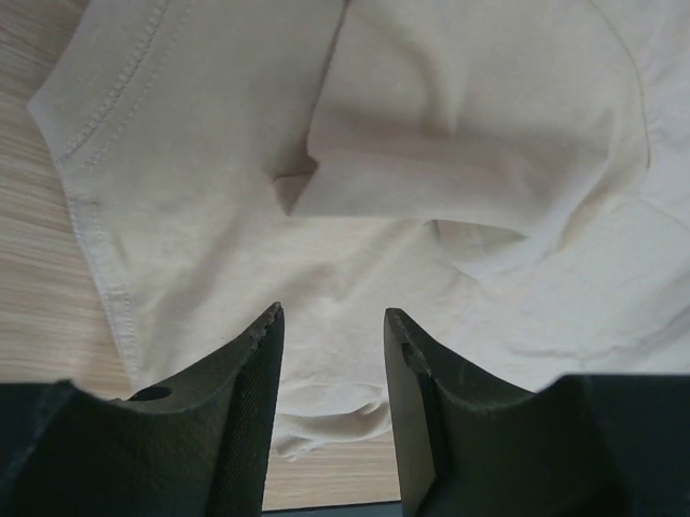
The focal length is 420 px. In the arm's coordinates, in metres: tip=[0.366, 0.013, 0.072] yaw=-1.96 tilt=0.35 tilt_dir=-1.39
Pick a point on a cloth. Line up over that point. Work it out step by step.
Cloth: pixel (497, 191)
Where the gripper would land: (301, 228)
Offset right in the picture ~ 0.071 m
Offset up in the picture ~ 0.026 m
Picture right, in the arm's axes = (cos(yaw), sin(yaw)) = (cos(-1.96), sin(-1.96)) = (-0.379, -0.925)
Picture up, in the arm's axes = (-sin(yaw), cos(yaw)) = (0.925, -0.379)
Move = offset right * picture right + offset up * picture up = 0.071 * (-0.379, -0.925) + 0.026 * (0.925, -0.379) = (-0.003, -0.076) m
Target = tip + move = (0.366, 0.013) + (-0.003, -0.076) = (0.363, -0.063) m
Length of the move = sqrt((-0.003)**2 + (-0.076)**2) = 0.076 m
Lined up already (within 0.02 m)? 0.076 >= 0.02, so no
